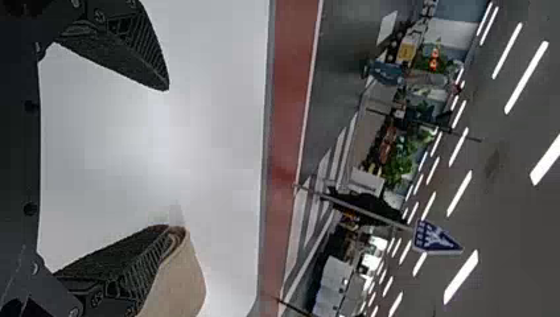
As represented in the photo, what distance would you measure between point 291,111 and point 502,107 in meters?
5.185

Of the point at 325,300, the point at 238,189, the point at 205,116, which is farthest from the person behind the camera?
the point at 325,300

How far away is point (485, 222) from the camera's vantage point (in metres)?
4.652

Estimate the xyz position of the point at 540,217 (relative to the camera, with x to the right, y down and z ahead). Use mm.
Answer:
(3010, 693, 3270)

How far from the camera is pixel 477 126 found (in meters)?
6.828

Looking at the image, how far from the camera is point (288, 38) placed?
2363mm

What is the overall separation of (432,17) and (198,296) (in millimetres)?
14491

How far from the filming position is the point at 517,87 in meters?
5.216

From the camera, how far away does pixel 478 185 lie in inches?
213.33

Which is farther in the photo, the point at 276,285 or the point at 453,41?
the point at 453,41

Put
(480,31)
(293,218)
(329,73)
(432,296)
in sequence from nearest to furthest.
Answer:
(329,73), (293,218), (432,296), (480,31)

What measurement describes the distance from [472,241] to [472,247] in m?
0.129

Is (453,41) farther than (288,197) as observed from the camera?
Yes

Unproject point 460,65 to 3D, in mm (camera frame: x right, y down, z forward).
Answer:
(6708, -3427, 10556)

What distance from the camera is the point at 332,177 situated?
594.8 cm

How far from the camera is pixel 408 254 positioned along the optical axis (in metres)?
8.126

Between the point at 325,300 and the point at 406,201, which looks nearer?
the point at 325,300

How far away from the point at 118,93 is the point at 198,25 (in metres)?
0.123

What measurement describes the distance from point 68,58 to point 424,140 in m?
10.869

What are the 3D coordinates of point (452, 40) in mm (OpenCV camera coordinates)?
(6990, -4756, 11502)

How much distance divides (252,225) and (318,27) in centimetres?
266.8

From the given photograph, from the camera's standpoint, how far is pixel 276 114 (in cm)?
261.3

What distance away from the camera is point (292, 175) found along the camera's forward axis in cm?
359.1
